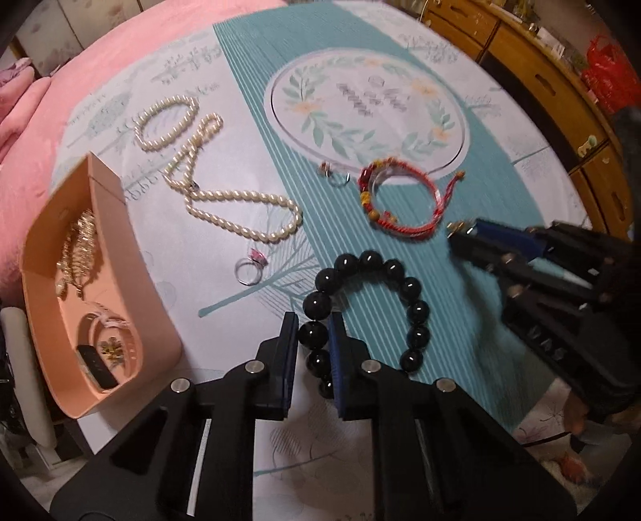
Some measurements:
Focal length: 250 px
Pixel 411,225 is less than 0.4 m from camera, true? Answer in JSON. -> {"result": true}
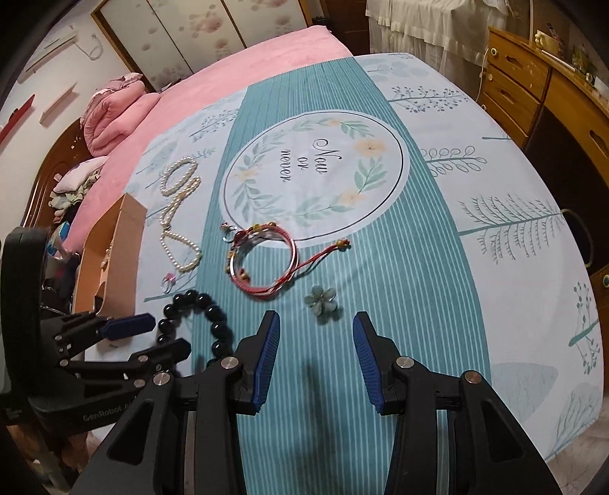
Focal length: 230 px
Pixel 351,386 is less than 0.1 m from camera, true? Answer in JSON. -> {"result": false}
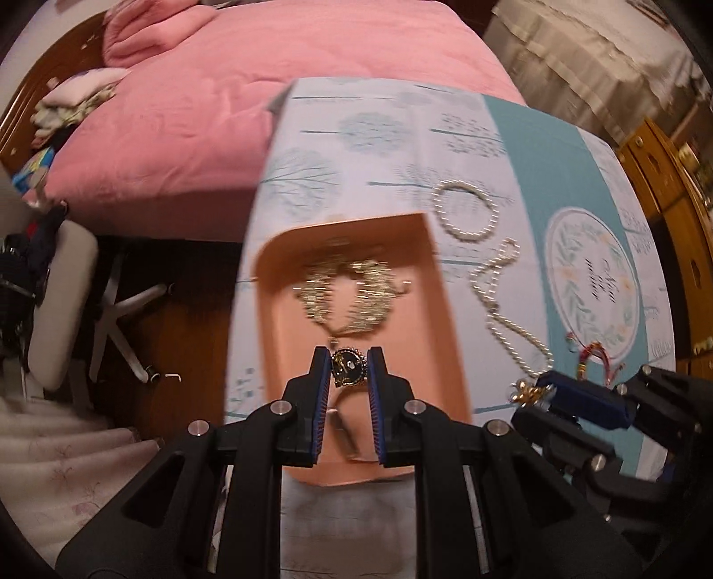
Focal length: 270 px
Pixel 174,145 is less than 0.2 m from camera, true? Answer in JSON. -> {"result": false}
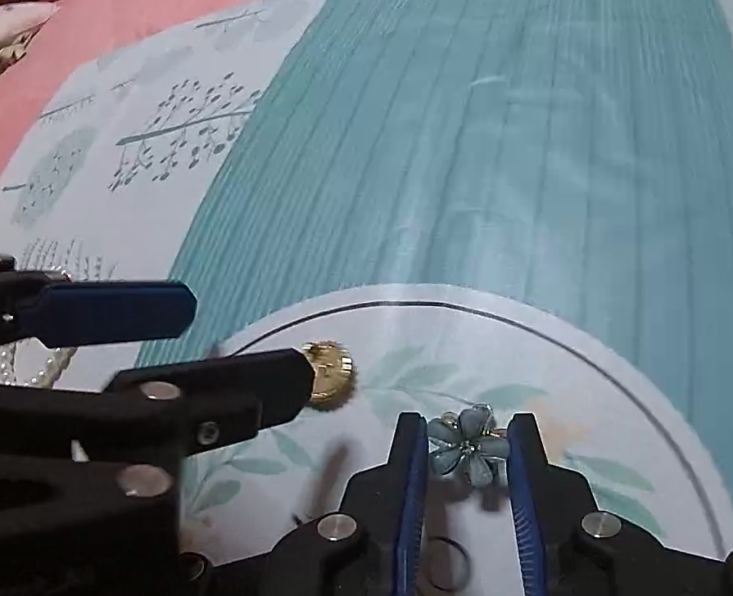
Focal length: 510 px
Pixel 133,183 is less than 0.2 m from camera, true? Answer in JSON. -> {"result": false}
